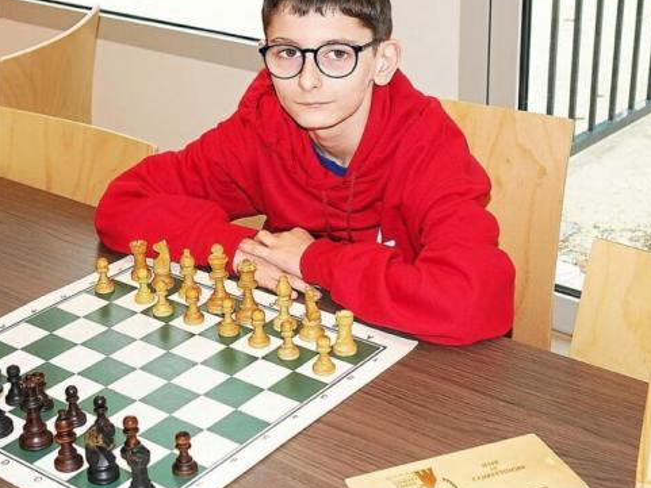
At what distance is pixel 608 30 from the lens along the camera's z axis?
292 cm

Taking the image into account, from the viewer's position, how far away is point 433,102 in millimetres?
1857

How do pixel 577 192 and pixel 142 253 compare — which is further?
pixel 577 192

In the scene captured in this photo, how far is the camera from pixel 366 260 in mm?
1648

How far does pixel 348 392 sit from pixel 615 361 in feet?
1.37

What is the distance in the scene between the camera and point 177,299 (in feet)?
5.67

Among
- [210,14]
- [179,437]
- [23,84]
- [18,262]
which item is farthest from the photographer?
[210,14]

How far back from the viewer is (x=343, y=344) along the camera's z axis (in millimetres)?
1558

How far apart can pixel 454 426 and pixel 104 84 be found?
9.27 feet

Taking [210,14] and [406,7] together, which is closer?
[406,7]

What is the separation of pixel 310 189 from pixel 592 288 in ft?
1.69

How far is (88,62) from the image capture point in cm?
273

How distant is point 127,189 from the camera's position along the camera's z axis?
1902 millimetres

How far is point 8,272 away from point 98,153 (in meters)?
0.38

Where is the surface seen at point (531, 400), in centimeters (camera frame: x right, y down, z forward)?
(25, 19, 144)

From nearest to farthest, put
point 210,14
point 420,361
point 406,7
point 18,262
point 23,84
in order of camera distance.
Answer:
point 420,361, point 18,262, point 23,84, point 406,7, point 210,14

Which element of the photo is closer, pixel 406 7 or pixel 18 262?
pixel 18 262

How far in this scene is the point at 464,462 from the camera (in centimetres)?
133

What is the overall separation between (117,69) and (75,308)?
2.33 m

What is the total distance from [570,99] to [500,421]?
1.79 meters

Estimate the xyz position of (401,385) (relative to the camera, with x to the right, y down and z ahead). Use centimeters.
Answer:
(10, 18, 148)

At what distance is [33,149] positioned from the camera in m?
2.19

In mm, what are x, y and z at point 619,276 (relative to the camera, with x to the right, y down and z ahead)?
(401, 44, 1603)
